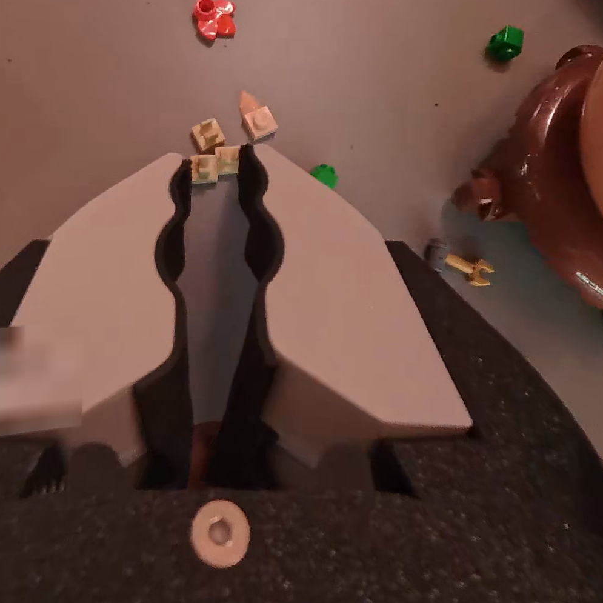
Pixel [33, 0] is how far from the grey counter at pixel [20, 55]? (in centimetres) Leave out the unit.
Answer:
2.0
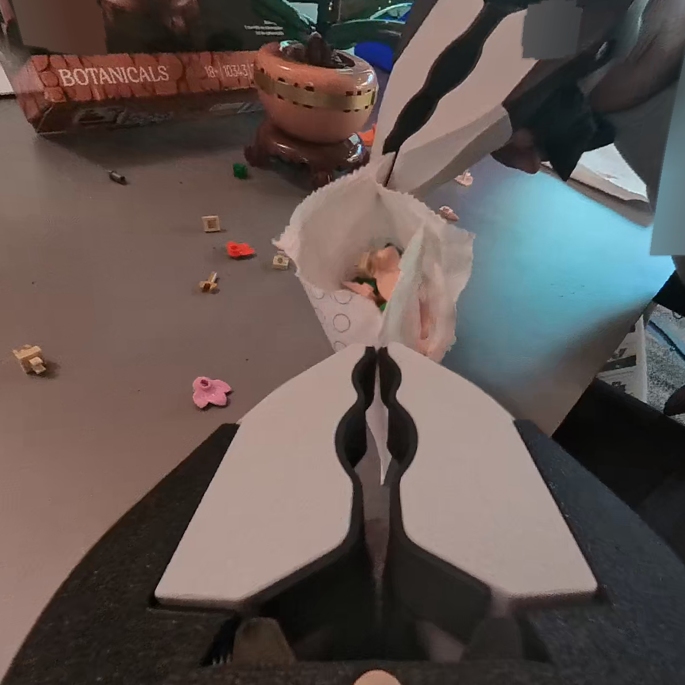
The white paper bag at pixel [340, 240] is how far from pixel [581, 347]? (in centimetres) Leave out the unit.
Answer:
16.4
